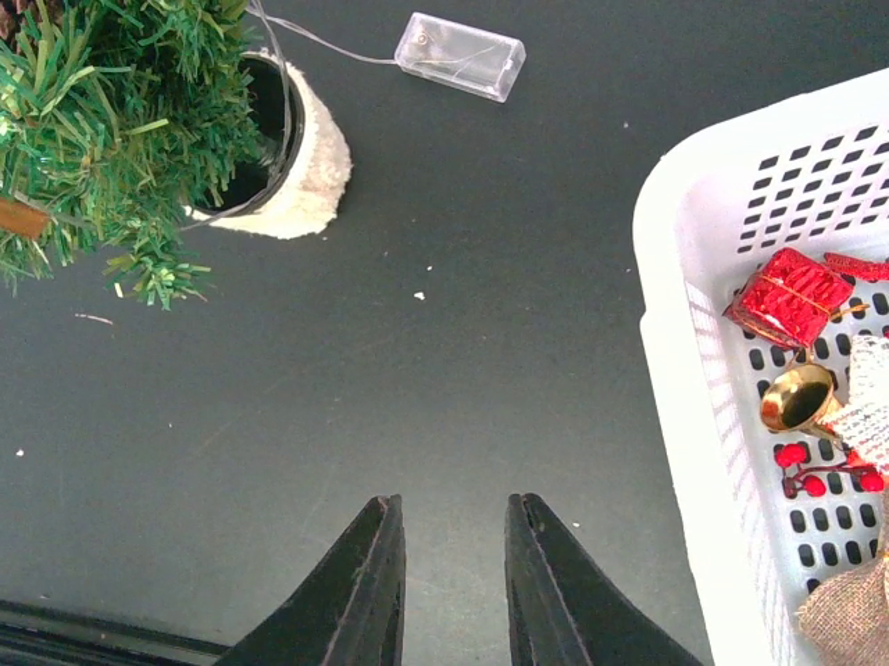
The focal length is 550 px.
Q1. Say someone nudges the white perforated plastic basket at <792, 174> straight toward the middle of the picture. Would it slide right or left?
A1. left

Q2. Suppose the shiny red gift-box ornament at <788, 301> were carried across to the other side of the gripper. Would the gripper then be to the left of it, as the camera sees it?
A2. no

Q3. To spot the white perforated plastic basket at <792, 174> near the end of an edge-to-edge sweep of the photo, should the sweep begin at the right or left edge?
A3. left

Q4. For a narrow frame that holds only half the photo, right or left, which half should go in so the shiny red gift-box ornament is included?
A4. right

